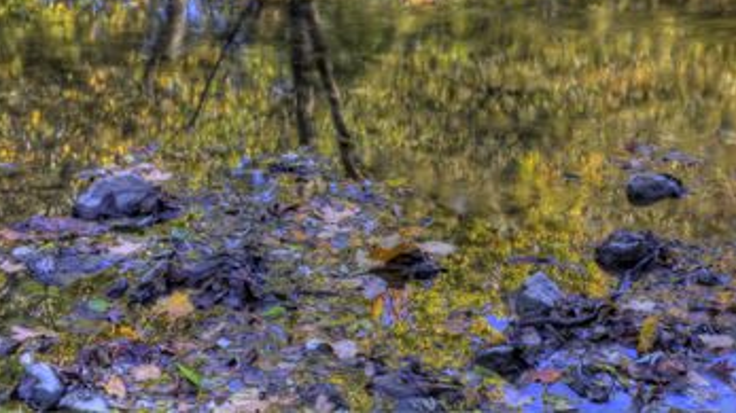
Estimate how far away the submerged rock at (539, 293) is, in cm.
397.9
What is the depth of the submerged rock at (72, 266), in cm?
419.1
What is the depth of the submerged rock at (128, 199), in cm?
452.3
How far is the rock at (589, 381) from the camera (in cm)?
359.0
